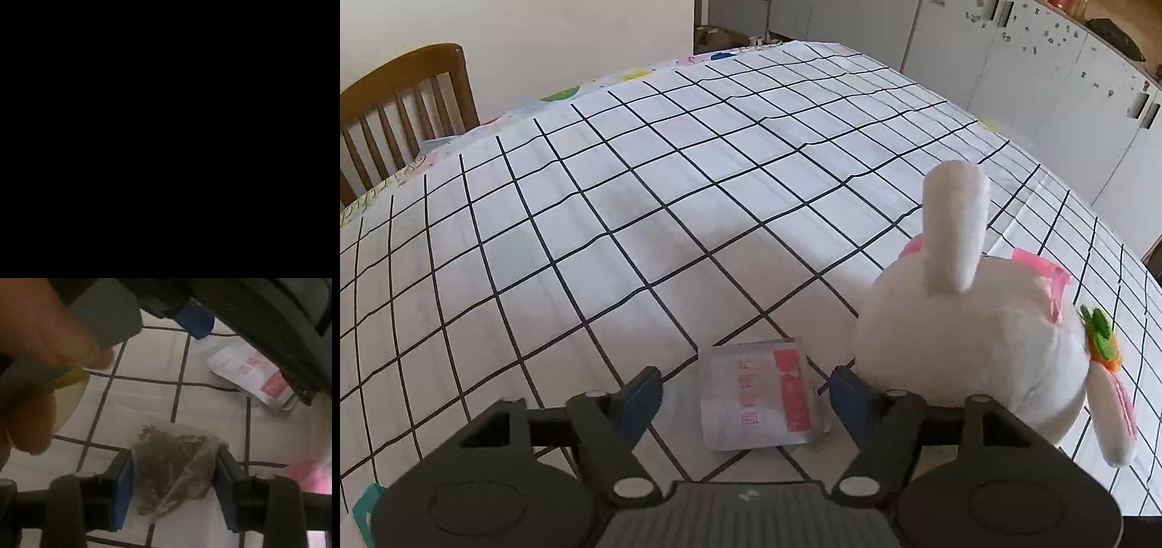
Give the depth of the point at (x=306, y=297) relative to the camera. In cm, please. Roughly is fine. Roughly 8 cm.
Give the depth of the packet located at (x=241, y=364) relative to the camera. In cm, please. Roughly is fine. Roughly 22 cm.
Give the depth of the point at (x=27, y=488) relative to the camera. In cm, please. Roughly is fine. Roughly 17 cm.
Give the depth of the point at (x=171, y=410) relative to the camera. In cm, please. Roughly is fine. Roughly 20 cm.
